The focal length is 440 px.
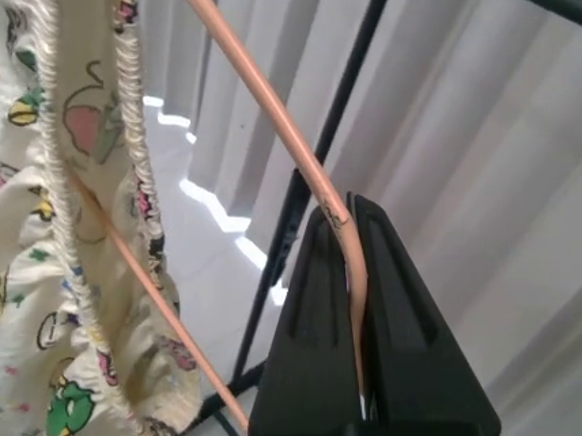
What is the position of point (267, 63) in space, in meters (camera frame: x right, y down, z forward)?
(-0.067, -0.446, 1.264)

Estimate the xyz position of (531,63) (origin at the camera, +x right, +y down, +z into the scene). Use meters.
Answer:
(0.449, -0.290, 0.797)

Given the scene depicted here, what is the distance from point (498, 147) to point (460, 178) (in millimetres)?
111

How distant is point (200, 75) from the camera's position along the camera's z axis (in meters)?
1.65

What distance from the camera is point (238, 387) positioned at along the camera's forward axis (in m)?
1.14

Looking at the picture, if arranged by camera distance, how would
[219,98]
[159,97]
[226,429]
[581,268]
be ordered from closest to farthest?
1. [581,268]
2. [226,429]
3. [219,98]
4. [159,97]

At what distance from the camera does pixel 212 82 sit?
4.797 feet

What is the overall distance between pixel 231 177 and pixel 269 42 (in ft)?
1.59

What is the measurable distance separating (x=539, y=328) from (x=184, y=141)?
1.48 m

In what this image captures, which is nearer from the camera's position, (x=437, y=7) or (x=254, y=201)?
(x=437, y=7)

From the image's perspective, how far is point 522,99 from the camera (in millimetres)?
829

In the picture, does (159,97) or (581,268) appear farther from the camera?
(159,97)

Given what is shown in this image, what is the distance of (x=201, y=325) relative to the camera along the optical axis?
128.5 cm

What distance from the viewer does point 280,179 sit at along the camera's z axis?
1.39m

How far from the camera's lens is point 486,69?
2.837 feet

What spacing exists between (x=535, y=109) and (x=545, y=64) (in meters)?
0.08

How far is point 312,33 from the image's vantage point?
1136 mm

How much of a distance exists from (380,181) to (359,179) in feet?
0.20

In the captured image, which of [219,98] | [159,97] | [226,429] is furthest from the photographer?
[159,97]

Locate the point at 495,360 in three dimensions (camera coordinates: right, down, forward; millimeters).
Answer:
(484, 337, 1009)

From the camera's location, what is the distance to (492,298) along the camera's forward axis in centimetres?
98.2

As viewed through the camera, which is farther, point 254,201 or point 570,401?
point 254,201

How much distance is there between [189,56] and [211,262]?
2.700ft
